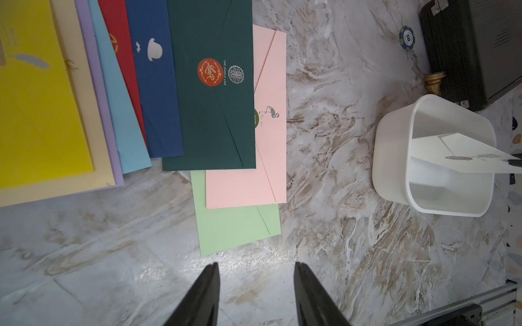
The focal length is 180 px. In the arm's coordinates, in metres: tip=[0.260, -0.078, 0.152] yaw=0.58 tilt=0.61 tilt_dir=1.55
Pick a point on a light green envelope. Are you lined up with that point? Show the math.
Light green envelope: pixel (238, 228)
Where the gripper would land if it went straight down: (216, 213)
Offset right in the picture ~ 0.028 m
Offset up in the picture ~ -0.019 m
Picture right, in the arm's axes = (cos(yaw), sin(yaw)) = (cos(0.58), sin(0.58)) = (0.836, 0.548)
Picture up, in the arm's axes = (-sin(yaw), cos(yaw)) = (-0.548, 0.836)
Move = offset right * picture right + offset up * picture up = 0.028 * (0.836, 0.548) + (-0.019) * (-0.548, 0.836) = (0.034, -0.001) m
New position = tip + move = (0.260, -0.078) + (0.034, -0.001) = (0.294, -0.079) m
Length of the move = sqrt(0.034**2 + (-0.001)**2) = 0.034 m
Lined up (within 0.02 m)? 0.034 >= 0.02, so no
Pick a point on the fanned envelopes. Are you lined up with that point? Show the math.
Fanned envelopes: pixel (211, 98)
Where the gripper would land if it went straight down: (216, 213)
Offset right in the picture ~ -0.007 m
Offset up in the picture ~ 0.132 m
Picture right, in the arm's axes = (cos(yaw), sin(yaw)) = (cos(0.58), sin(0.58)) = (0.836, 0.548)
Picture up, in the arm's axes = (-sin(yaw), cos(yaw)) = (-0.548, 0.836)
Move = offset right * picture right + offset up * picture up = -0.007 * (0.836, 0.548) + 0.132 * (-0.548, 0.836) = (-0.078, 0.107) m
New position = tip + move = (0.260, -0.078) + (-0.078, 0.107) = (0.182, 0.029) m
Length of the move = sqrt((-0.078)**2 + 0.107**2) = 0.132 m
Lined up (within 0.02 m)? 0.132 >= 0.02, so no
